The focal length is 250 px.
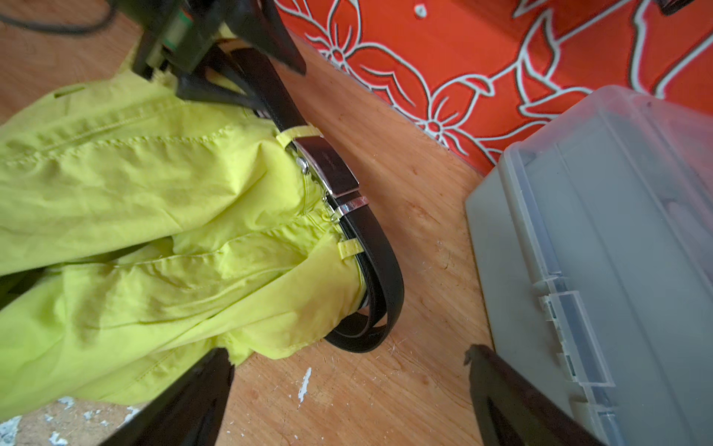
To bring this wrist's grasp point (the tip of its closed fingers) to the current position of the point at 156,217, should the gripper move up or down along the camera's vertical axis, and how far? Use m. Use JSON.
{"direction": "up", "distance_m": 0.052}

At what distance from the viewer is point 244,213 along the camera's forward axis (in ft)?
0.80

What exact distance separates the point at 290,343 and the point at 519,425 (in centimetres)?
16.6

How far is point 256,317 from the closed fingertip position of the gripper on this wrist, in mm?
100

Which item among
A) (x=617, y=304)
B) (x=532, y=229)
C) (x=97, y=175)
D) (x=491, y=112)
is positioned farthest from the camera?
(x=491, y=112)

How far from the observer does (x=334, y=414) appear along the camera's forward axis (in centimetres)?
24.8

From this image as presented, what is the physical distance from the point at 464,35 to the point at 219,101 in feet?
1.15

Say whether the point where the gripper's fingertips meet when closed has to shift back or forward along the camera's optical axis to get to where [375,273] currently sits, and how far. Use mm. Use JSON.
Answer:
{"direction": "forward", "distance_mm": 112}

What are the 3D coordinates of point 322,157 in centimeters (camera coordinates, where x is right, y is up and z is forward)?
(-2.5, 5.2, 22.5)

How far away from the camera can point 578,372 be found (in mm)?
211

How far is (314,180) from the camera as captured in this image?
0.22 meters

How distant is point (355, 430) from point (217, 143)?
29.4 centimetres

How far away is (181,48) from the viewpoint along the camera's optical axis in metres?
0.18

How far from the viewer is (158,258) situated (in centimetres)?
19.4

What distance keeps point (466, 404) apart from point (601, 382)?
0.430 ft

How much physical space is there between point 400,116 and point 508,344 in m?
0.37

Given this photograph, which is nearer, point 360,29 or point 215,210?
point 215,210

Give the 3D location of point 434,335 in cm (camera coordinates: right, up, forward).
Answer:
(10.4, -13.3, 30.8)

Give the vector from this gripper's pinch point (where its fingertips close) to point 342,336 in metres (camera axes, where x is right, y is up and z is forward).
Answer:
(-0.008, -0.059, 0.156)

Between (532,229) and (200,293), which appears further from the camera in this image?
(532,229)

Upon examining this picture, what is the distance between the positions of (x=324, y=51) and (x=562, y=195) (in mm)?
468

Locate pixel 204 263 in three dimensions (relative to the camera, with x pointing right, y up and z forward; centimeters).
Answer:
(-11.9, -3.4, 20.5)

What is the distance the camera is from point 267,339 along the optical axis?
19.2 cm

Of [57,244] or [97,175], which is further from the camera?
[97,175]

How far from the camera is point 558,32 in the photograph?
1.013 ft

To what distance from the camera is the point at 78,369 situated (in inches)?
5.71

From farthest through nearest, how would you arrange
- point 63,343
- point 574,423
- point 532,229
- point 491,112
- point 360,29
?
point 360,29
point 491,112
point 532,229
point 63,343
point 574,423
